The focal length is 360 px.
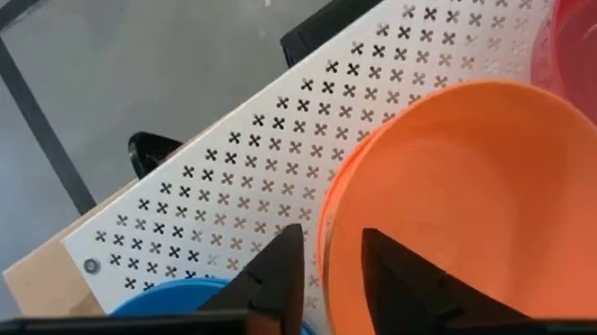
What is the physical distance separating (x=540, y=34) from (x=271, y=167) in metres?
0.150

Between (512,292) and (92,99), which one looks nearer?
(512,292)

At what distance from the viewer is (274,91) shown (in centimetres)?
19.6

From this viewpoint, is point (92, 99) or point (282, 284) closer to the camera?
point (282, 284)

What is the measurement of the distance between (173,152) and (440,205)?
26.9cm

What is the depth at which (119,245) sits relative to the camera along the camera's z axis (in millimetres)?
204

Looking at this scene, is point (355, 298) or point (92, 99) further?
point (92, 99)

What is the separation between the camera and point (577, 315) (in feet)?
0.434

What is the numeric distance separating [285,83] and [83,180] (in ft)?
4.361

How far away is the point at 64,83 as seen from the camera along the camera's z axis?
131.9cm

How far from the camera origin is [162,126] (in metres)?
1.250

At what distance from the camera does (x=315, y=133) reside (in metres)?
0.195

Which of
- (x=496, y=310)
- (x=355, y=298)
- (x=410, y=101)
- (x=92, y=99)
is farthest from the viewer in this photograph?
(x=92, y=99)

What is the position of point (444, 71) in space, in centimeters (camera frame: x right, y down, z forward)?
(7.5, -4.9, 18.5)

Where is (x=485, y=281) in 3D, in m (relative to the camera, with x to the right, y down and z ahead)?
(0.084, 0.051, 0.159)

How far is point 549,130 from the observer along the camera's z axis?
13.3 cm

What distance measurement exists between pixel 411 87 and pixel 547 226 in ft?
0.292

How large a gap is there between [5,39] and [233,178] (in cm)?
164.9

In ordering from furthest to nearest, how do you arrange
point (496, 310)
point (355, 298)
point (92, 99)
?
1. point (92, 99)
2. point (355, 298)
3. point (496, 310)

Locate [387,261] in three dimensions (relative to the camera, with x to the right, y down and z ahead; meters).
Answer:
(0.020, 0.021, 0.080)

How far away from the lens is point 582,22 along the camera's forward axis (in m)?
0.172

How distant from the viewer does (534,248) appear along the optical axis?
14.9 cm

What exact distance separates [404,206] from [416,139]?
0.030 metres
